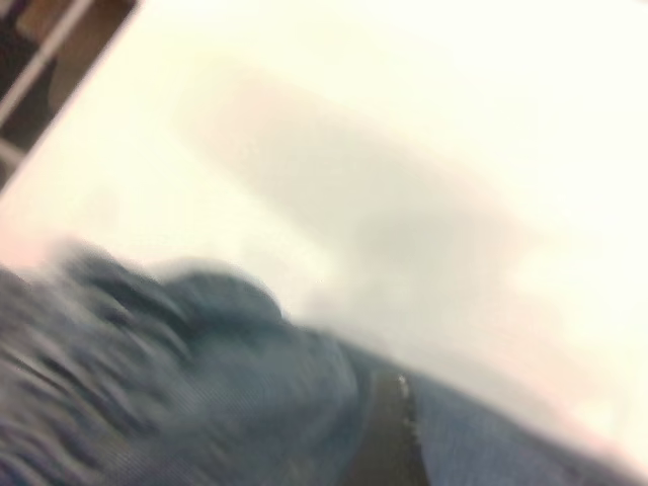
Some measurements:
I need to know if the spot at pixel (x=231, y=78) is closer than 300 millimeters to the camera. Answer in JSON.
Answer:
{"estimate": false}
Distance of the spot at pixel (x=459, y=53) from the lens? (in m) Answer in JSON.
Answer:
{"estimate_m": 0.423}
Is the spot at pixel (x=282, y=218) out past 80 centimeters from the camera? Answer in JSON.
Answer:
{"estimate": false}
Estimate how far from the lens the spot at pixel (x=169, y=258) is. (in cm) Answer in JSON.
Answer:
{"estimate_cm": 49.8}
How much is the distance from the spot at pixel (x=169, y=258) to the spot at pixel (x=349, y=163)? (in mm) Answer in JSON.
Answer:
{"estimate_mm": 169}
